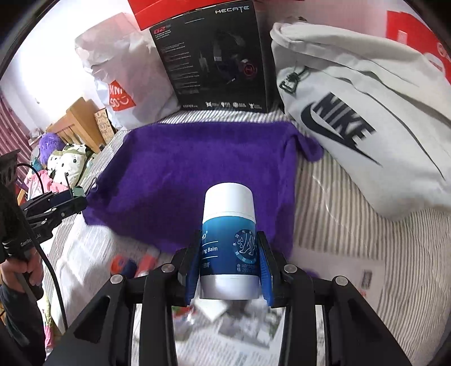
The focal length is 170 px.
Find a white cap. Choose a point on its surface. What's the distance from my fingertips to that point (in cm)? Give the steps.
Where the fingertips would meet: pixel (230, 239), depth ≈ 12.9 cm
White cap: pixel (226, 198), depth ≈ 10.5 cm
Ahead = object depth − fingertip depth = 10.5 − 12.9 = -2.4 cm
Right of the fingertips ≈ -0.3 cm
Down from the fingertips ≈ -3.2 cm
Straight-line distance = √(ahead² + right² + down²) = √((-2.4)² + (-0.3)² + (-3.2)²) = 4.0 cm
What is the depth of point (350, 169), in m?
0.194
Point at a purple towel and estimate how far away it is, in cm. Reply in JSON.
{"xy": [149, 194], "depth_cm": 26.0}
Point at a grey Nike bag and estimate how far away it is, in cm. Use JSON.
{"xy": [359, 105], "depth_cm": 14.0}
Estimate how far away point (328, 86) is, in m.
0.173
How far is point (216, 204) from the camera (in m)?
0.105
